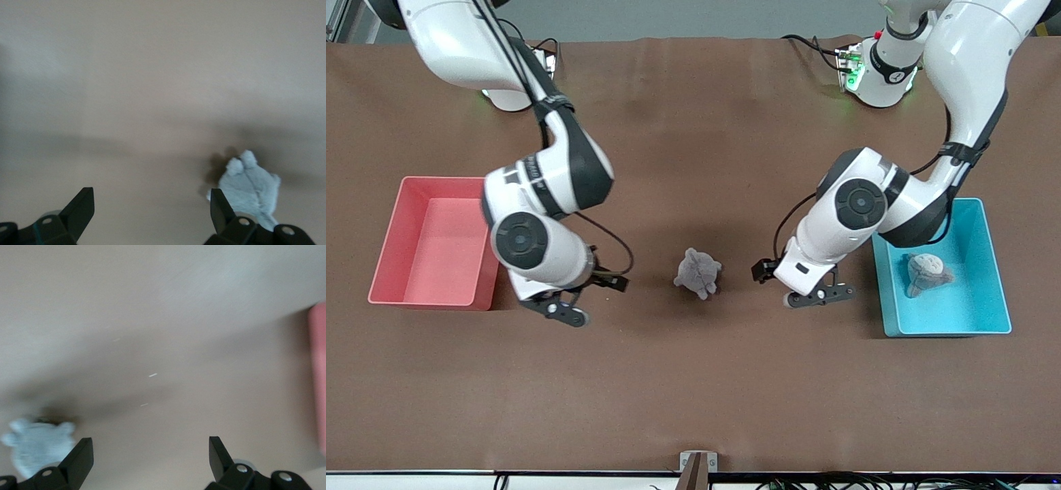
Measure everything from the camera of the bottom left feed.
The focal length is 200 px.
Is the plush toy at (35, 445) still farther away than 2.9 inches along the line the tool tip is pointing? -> yes
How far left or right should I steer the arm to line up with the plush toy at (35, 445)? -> left by 207 millimeters
